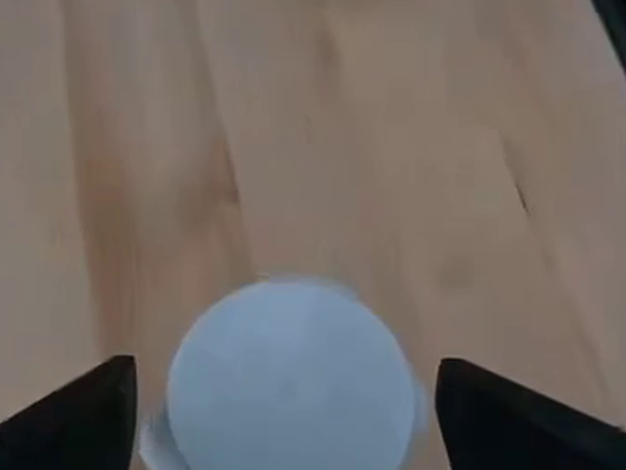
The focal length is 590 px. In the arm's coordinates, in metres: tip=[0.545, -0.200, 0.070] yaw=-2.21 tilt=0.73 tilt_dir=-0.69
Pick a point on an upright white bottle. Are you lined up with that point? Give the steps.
Upright white bottle: pixel (292, 408)
Spot straight below the gripper: (298, 390)
Error right in the image: about -0.004 m
Error up in the image: about -0.007 m
Image right, in the arm's axes = (cos(yaw), sin(yaw)) = (cos(-2.21), sin(-2.21)) = (-0.597, -0.803)
Image up, in the arm's axes = (-sin(yaw), cos(yaw)) = (0.803, -0.597)
Move = error right * image right + error up * image up = -0.004 * (-0.597, -0.803) + (-0.007) * (0.803, -0.597) = (-0.003, 0.007) m
Target = tip + move = (0.545, -0.200) + (-0.003, 0.007) = (0.542, -0.193) m
Distance to move = sqrt((-0.003)^2 + 0.007^2) = 0.008 m
Lined up (within 0.02 m)? 0.008 < 0.02, so yes
